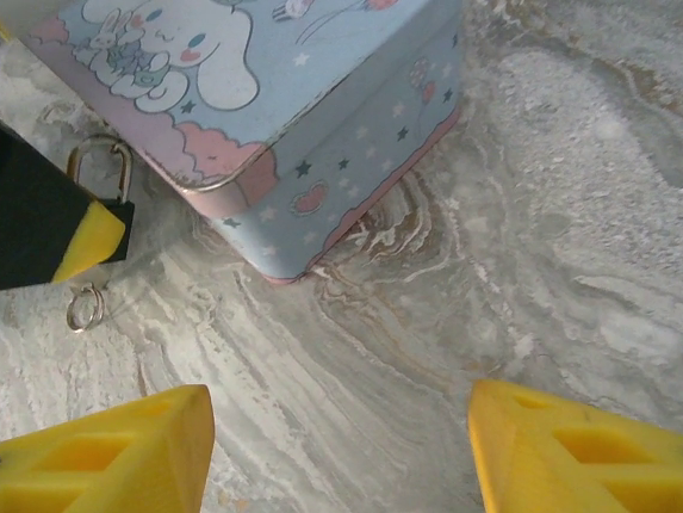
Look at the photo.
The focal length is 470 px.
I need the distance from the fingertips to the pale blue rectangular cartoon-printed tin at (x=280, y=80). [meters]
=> 0.104
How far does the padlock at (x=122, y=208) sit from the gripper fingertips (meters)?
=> 0.160
